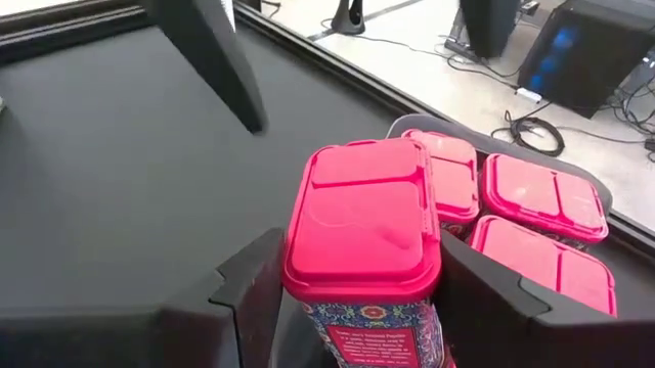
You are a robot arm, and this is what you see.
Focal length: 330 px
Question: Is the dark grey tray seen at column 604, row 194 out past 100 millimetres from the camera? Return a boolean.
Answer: True

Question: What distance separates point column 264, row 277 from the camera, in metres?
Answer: 0.071 metres.

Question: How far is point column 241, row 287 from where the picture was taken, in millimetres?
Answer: 66 millimetres.

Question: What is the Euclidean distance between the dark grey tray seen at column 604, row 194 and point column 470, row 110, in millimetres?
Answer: 1842 millimetres.

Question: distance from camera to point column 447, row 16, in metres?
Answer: 2.768 metres.

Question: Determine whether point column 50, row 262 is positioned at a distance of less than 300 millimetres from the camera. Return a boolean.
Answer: True

